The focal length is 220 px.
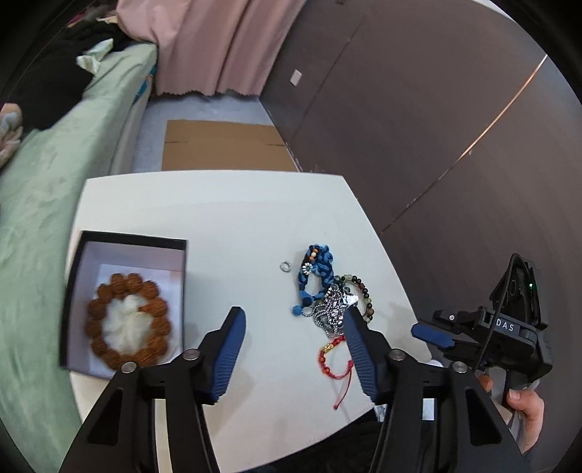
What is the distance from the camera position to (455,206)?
0.50 m

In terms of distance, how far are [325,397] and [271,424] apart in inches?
2.51

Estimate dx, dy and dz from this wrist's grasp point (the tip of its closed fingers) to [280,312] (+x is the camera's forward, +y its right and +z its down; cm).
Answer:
(10.1, -1.3, 2.8)

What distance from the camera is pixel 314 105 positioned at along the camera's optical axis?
935 mm

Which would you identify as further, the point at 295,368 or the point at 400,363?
the point at 295,368

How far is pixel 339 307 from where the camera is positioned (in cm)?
24.8

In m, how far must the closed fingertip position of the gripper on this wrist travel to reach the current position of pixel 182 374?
0.08

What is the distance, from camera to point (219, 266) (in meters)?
0.23

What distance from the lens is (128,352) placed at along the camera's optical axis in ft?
0.44

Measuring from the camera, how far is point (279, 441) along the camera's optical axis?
15.4 cm

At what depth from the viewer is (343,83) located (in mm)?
746

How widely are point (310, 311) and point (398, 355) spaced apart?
0.18m

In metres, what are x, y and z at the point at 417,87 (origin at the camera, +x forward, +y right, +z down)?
(0.493, 0.402, -0.534)

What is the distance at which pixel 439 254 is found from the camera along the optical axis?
561 millimetres

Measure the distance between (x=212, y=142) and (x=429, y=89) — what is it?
988 mm

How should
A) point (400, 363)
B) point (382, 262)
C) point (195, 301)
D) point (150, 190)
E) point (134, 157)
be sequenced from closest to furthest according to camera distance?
point (400, 363) < point (195, 301) < point (150, 190) < point (382, 262) < point (134, 157)

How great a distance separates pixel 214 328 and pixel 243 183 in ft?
0.66

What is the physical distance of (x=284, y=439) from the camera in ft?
0.52

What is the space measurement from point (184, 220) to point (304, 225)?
15.8 centimetres

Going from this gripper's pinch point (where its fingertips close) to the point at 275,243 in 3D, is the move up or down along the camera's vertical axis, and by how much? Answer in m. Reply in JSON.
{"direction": "up", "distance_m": 0.046}

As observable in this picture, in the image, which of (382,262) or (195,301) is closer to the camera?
(195,301)

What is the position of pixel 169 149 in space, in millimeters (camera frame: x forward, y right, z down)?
(859, -580, -487)

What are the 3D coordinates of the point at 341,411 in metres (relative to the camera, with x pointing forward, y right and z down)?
(0.190, 0.052, 0.168)

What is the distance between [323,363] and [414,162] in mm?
645

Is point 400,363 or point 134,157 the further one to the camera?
point 134,157

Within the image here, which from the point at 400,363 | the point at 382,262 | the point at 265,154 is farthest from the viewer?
the point at 265,154

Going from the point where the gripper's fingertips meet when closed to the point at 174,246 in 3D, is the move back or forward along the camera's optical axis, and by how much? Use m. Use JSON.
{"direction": "forward", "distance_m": 0.035}
